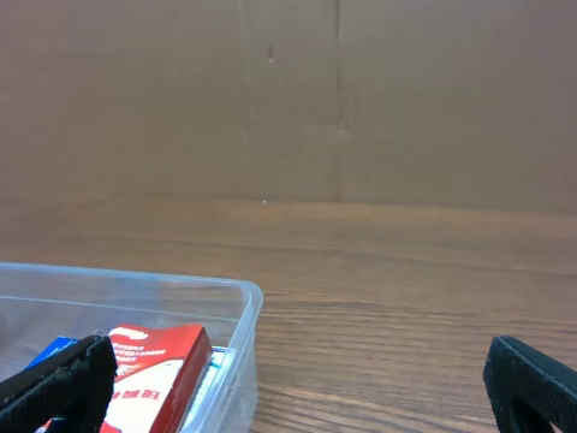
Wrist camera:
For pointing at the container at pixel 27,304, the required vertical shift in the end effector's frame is down.
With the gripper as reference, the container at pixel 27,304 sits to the left.
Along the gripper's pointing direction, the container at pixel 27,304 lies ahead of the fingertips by 205 millimeters.
